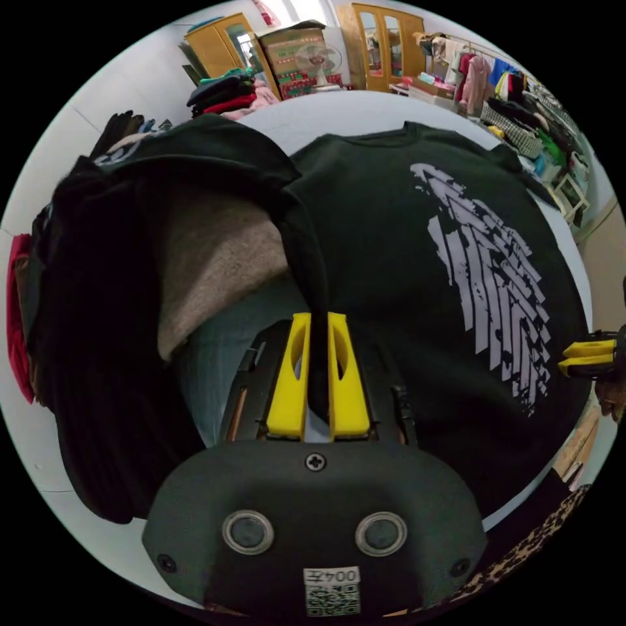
- From where this photo was taken, how far away is the spot at pixel (356, 197)? Tell me briefly.
- 8.4 inches or so.
- Which sits in front relative to the camera, the spot at pixel (229, 291) or the spot at pixel (328, 241)? Answer in a sentence.
- The spot at pixel (229, 291) is nearer.
- please estimate depth for the spot at pixel (289, 286)
Tell me briefly.
- Maybe 8.1 inches.
